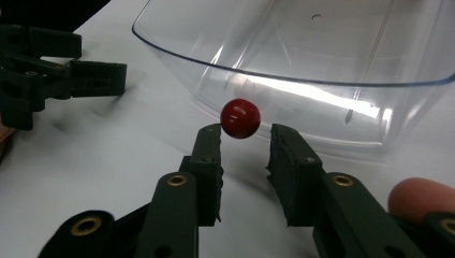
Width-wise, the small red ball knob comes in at 0.015m.
